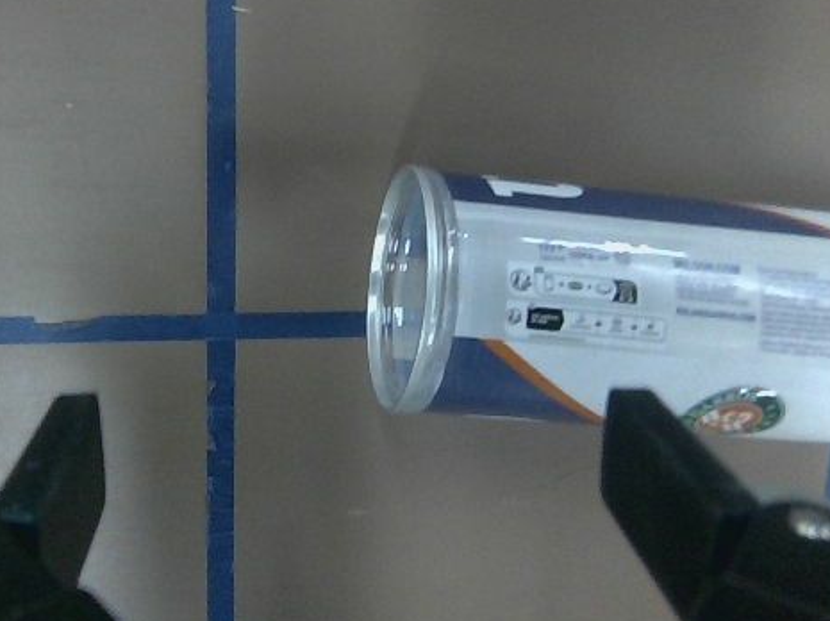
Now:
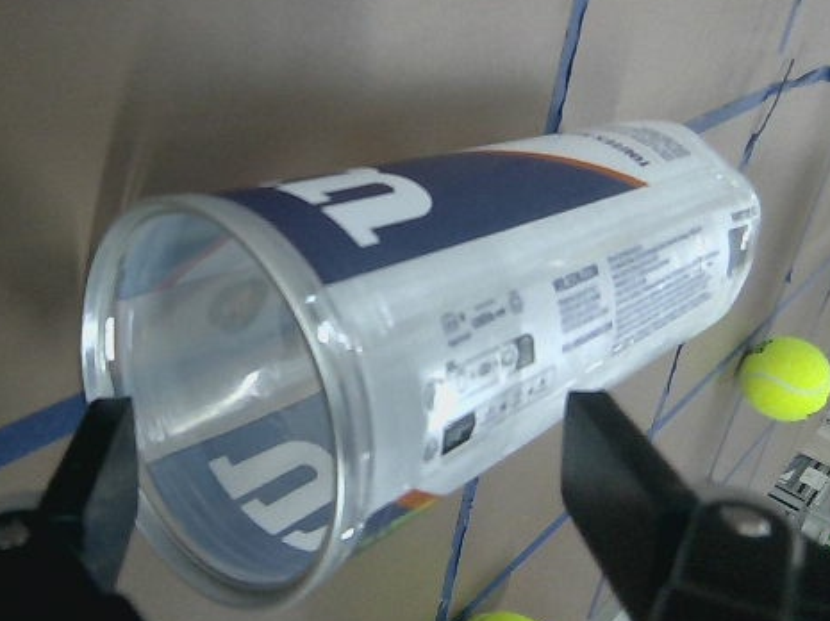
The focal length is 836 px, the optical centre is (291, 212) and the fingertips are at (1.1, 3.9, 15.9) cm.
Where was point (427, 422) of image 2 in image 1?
[511, 296]
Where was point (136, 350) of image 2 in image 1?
[406, 272]
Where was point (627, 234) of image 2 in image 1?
[794, 260]
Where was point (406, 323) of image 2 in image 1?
[506, 234]
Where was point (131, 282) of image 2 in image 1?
[406, 229]
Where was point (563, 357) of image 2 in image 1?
[676, 316]
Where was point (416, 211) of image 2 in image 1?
[561, 194]
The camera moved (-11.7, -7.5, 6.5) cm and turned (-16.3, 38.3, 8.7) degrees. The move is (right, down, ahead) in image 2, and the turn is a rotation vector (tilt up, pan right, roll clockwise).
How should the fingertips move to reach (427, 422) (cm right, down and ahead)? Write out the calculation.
Match in image 1: (511, 296)
Lens distortion: small
With the camera's turn undone = (511, 296) rotated by (16.3, -38.3, -8.7) degrees = (-86, 55)
Shift in x = -86 - 427 = -513 px
Pixels from centre = -86 - 291 = -377 px
Depth = (focal length * move right - pixels from centre * move ahead) / shift = (836 * (-11.7) - (-377) * 6.5) / (-513) = (-9781.2 - (-2450.5)) / (-513) = -7330.7 / (-513) = 14.3 cm
Right of the camera = (x - centre x) * depth / focal length = (427 - 291) * 14.3 / 836 = 2.3 cm
Down from the camera = (y - centre y) * depth / focal length = (422 - 212) * 14.3 / 836 = 3.6 cm
From the fingertips = (right, down, depth) - fingertips = (2.3, 3.6, 14.3) - (1.1, 3.9, 15.9) = (1.2, -0.3, -1.6) cm
Between the fingers? yes
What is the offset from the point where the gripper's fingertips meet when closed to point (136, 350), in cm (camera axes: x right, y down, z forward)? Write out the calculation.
Match in image 1: (406, 272)
Lens distortion: small
With the camera's turn undone = (406, 272) rotated by (16.3, -38.3, -8.7) degrees = (-219, 41)
Shift in x = -219 - 136 = -355 px
Pixels from centre = -219 - 291 = -510 px
Depth = (focal length * move right - pixels from centre * move ahead) / shift = (836 * (-11.7) - (-510) * 6.5) / (-355) = (-9781.2 - (-3315)) / (-355) = -6466.2 / (-355) = 18.2 cm
Right of the camera = (x - centre x) * depth / focal length = (136 - 291) * 18.2 / 836 = -3.4 cm
Down from the camera = (y - centre y) * depth / focal length = (350 - 212) * 18.2 / 836 = 3.0 cm
From the fingertips = (right, down, depth) - fingertips = (-3.4, 3.0, 18.2) - (1.1, 3.9, 15.9) = (-4.5, -0.9, 2.3) cm
Between the fingers? no
